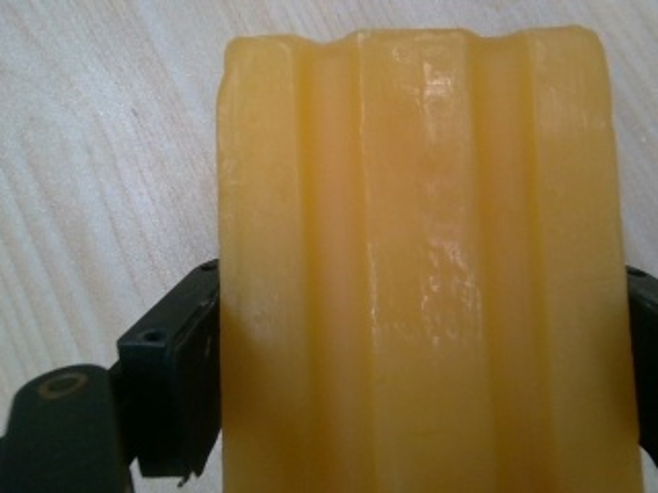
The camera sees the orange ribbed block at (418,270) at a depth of 6.8 centimeters.
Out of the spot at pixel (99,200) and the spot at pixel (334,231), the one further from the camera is the spot at pixel (99,200).
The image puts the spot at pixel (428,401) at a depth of 6.7 centimeters.
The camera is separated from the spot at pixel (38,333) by 11.2 centimeters.
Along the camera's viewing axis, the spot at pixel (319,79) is 8.5 centimeters out.
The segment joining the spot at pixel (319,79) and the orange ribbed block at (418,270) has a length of 4.2 centimeters.
